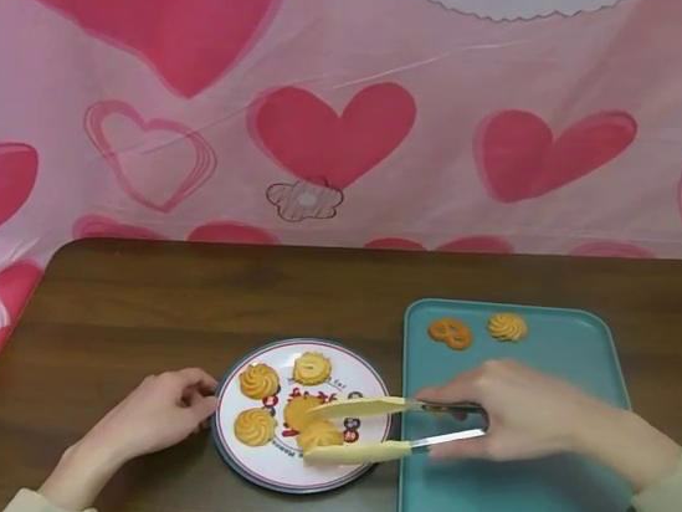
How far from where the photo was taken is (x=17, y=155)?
55.0 cm

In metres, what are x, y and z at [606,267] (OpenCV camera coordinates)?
(0.335, 0.016, 0.752)

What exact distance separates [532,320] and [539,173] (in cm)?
17.9

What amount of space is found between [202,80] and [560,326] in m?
0.470

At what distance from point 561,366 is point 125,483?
45.0 cm

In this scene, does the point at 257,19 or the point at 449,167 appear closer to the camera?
the point at 257,19

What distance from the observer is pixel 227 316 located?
65.4 centimetres

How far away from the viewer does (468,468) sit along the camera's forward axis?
52.6 centimetres

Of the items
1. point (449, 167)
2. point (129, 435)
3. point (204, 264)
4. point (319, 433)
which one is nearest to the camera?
point (129, 435)

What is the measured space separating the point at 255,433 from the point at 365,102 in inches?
14.23

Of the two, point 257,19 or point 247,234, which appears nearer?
point 257,19

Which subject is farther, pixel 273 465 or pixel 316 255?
pixel 316 255

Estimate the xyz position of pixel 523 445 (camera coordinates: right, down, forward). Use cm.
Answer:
(13.7, 15.9, 43.9)

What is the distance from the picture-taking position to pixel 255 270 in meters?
0.725

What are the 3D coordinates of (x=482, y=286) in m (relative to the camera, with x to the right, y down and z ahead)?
(0.171, 0.041, 0.712)

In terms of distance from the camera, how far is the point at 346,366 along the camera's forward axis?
0.606m

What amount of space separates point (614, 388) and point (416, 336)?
0.201 metres

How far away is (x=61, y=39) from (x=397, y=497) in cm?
53.6

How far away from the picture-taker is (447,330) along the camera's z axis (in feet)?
2.107

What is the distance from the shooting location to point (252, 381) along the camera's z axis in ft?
1.913

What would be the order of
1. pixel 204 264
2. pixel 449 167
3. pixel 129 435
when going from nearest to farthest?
pixel 129 435, pixel 449 167, pixel 204 264

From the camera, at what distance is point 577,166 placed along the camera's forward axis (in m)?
0.619

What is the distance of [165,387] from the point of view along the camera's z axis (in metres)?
0.504
